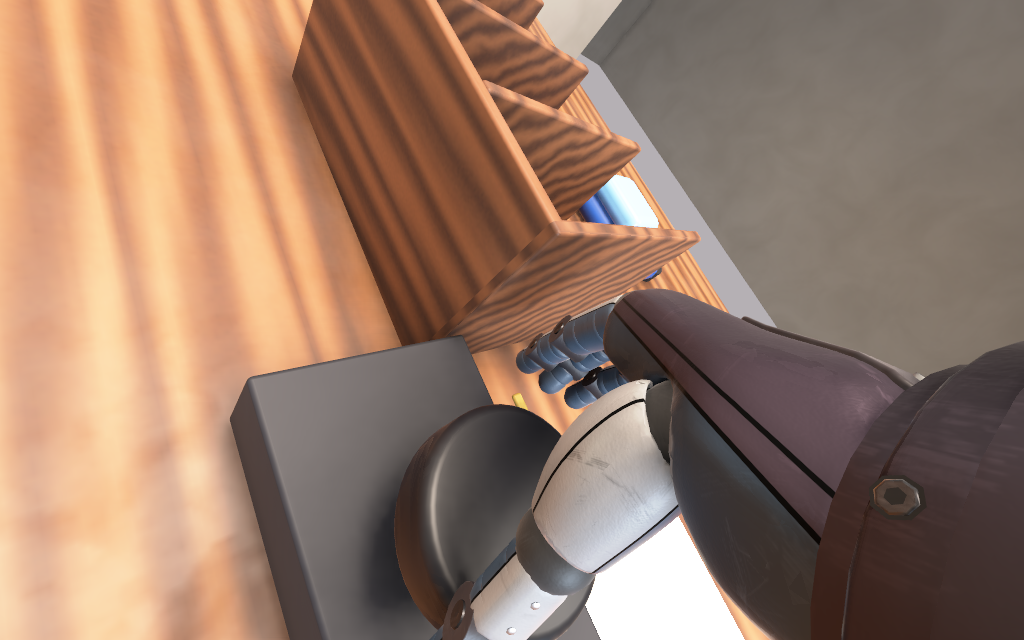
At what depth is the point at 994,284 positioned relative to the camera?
280.2 centimetres

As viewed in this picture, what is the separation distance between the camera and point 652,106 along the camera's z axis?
421.8 centimetres

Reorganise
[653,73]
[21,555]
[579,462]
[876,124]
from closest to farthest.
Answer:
[579,462], [21,555], [876,124], [653,73]

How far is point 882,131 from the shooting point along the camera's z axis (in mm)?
3081

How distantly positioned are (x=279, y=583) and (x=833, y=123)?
14.578 ft

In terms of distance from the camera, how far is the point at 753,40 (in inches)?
140.03

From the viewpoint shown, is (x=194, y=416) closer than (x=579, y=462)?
No

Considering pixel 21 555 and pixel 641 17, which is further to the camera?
pixel 641 17

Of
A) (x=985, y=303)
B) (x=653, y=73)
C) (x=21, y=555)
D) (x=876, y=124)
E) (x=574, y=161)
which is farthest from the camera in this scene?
(x=653, y=73)

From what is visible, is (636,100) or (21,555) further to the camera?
(636,100)

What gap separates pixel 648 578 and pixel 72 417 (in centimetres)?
27.7

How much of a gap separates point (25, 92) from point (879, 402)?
1.055 ft

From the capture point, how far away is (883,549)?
3.4cm

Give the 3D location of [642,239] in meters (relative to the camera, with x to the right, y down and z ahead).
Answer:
(0.067, -0.041, 0.207)

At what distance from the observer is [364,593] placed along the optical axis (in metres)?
0.132

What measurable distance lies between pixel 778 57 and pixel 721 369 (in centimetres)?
464.3

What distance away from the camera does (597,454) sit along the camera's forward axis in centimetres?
7.5

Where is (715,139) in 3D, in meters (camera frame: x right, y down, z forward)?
(1.941, -1.722, 3.859)

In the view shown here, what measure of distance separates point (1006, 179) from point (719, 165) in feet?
6.038

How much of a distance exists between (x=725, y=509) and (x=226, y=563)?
0.176 meters

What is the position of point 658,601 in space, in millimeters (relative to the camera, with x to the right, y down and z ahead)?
(84, 161, 231)

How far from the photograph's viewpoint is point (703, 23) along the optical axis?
3.803 metres

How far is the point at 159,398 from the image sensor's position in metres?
0.161
